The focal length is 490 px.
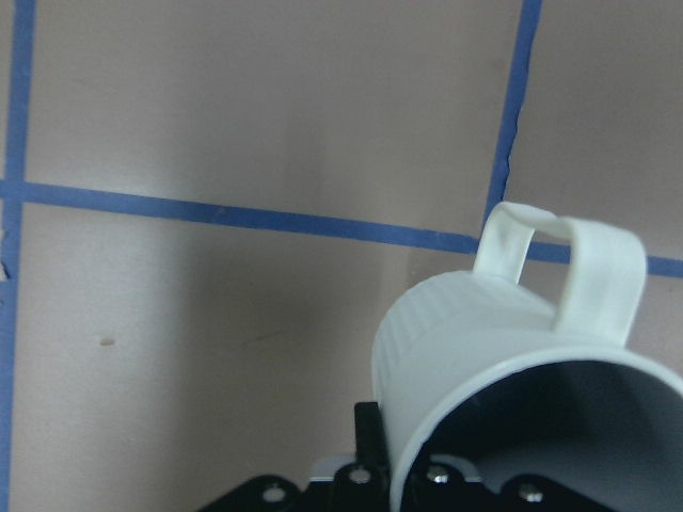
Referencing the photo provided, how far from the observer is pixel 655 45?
0.769ft

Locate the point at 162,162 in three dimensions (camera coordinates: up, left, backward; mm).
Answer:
(44, 84, -229)

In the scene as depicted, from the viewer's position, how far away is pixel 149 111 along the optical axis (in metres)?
0.225

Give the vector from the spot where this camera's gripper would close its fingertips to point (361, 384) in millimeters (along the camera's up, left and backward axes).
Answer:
(-6, 4, -89)

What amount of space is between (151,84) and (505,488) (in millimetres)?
212

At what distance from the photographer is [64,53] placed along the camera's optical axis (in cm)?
22.0

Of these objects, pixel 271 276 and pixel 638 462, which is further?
pixel 271 276

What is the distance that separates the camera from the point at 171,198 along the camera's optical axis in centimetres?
23.2

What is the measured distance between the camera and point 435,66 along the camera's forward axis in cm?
23.0

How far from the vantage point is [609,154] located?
240 millimetres

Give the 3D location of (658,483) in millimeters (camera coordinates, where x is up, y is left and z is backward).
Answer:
(-70, -98, -153)

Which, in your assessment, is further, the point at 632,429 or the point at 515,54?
the point at 515,54

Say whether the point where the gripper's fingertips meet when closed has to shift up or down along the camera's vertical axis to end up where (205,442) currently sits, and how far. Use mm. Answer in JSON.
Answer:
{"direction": "down", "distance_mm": 35}

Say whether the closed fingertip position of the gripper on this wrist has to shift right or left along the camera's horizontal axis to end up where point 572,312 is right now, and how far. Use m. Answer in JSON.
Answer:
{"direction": "right", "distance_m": 0.050}

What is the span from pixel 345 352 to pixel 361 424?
4.08 inches

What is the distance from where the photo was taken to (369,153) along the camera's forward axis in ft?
0.765

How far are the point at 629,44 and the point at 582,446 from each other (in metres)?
0.185

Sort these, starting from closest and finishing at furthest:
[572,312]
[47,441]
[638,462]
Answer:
[572,312] < [638,462] < [47,441]

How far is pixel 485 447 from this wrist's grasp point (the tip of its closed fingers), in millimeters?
55

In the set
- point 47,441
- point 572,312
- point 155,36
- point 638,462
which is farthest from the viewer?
point 47,441

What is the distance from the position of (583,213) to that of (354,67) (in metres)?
0.131

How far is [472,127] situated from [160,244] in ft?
0.517

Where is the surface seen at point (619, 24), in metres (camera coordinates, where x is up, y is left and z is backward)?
(0.110, -0.130, -0.232)

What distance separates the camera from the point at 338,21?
224mm

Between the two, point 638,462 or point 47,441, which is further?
point 47,441

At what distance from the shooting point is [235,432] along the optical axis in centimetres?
24.9

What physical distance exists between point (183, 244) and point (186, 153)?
43 millimetres
